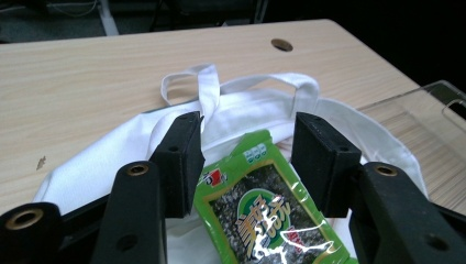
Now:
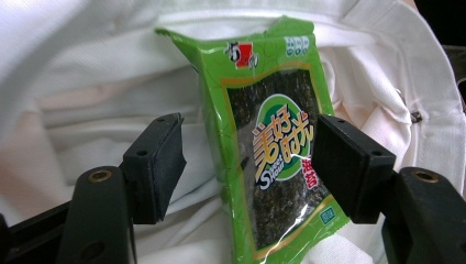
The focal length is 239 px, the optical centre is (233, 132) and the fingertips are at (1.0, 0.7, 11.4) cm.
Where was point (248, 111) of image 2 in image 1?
[230, 209]
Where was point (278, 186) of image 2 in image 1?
[269, 258]
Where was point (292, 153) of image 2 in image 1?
[276, 228]
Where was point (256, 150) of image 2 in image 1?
[243, 234]
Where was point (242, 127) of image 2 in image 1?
[227, 222]
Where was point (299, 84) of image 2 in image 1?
[268, 175]
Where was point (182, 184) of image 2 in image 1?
out of view
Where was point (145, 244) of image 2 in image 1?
out of view
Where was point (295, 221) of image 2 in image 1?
out of view
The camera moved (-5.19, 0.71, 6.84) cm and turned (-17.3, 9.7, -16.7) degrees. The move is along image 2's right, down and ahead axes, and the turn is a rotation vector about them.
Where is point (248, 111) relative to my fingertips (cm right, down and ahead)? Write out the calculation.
Match in image 1: (230, 209)
Lens distortion: small
With the camera's turn undone = (230, 209) rotated by (17.3, -9.7, 16.7) degrees = (179, 126)
Shift in x = 179 - 248 = -69 px
Pixels from centre = 179 - 233 = -54 px
Depth = (focal length * move right - pixels from centre * move ahead) / shift = (239 * (-5.19) - (-54) * 6.84) / (-69) = (-1240.41 - (-369.36)) / (-69) = -871.05 / (-69) = 12.6 cm
Right of the camera = (x - centre x) * depth / focal length = (248 - 233) * 12.6 / 239 = 0.8 cm
Down from the camera = (y - centre y) * depth / focal length = (111 - 132) * 12.6 / 239 = -1.1 cm
From the fingertips = (right, down, depth) - fingertips = (0.8, -1.1, 12.6) - (1.0, 0.7, 11.4) = (-0.2, -1.8, 1.2) cm
Between the fingers? no
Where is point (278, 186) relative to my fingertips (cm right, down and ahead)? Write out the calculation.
Match in image 1: (269, 258)
Lens distortion: small
With the camera's turn undone = (269, 258) rotated by (17.3, -9.7, 16.7) degrees = (203, 176)
Shift in x = 203 - 278 = -75 px
Pixels from centre = 203 - 233 = -30 px
Depth = (focal length * move right - pixels from centre * move ahead) / shift = (239 * (-5.19) - (-30) * 6.84) / (-75) = (-1240.41 - (-205.2)) / (-75) = -1035.21 / (-75) = 13.8 cm
Right of the camera = (x - centre x) * depth / focal length = (278 - 233) * 13.8 / 239 = 2.6 cm
Down from the camera = (y - centre y) * depth / focal length = (186 - 132) * 13.8 / 239 = 3.1 cm
From the fingertips = (right, down, depth) - fingertips = (2.6, 3.1, 13.8) - (1.0, 0.7, 11.4) = (1.6, 2.4, 2.4) cm
Between the fingers? no
